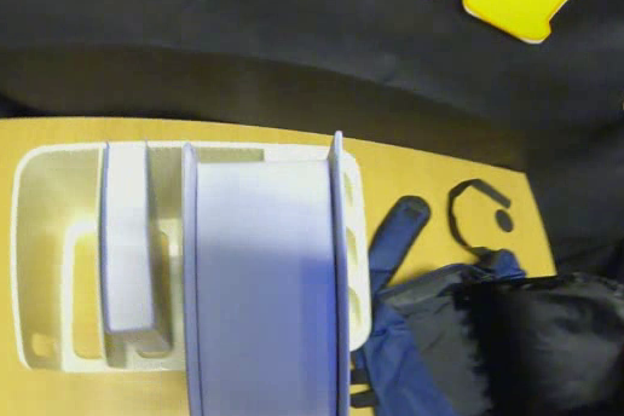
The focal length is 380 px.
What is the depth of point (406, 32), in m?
0.39
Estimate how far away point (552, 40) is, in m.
0.35
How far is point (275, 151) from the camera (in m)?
0.39
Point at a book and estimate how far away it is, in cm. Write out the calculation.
Pixel: (265, 365)
Edge pixels: (189, 384), (348, 380)
Size in pixels = √((348 - 189)² + (384 - 380)²) = 159 px
Actual size ≈ 4.2 cm
Depth = focal length · actual size / size in pixels = 380 · 4.2 / 159 = 10.0 cm
